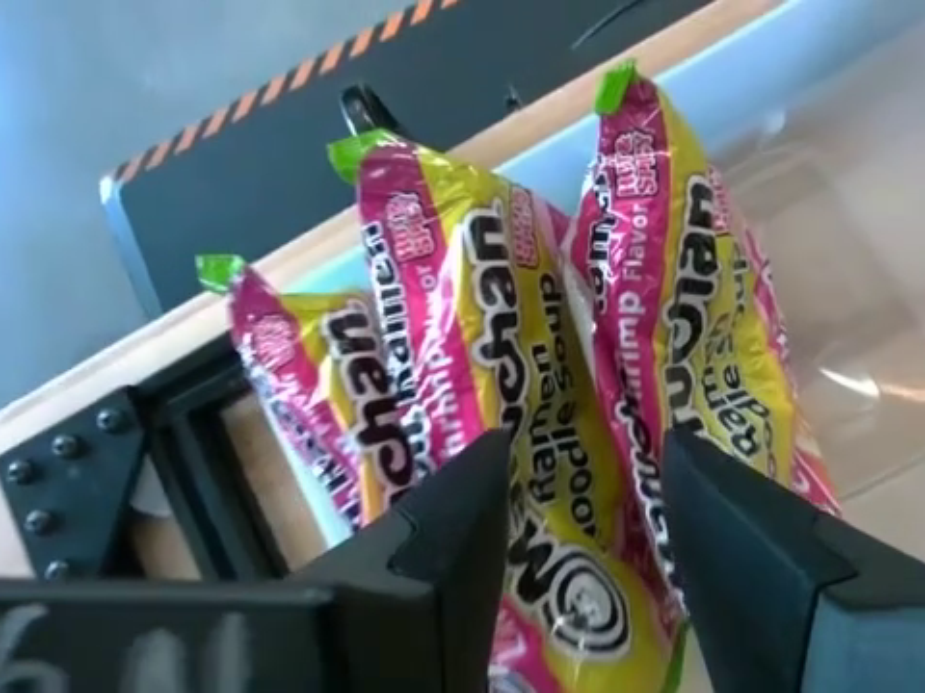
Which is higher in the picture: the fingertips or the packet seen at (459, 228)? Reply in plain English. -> In the picture, the packet seen at (459, 228) appears higher than the fingertips.
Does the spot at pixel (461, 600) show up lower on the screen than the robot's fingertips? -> Yes.
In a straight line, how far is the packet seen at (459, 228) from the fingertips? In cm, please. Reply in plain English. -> The gap is 5.3 cm.
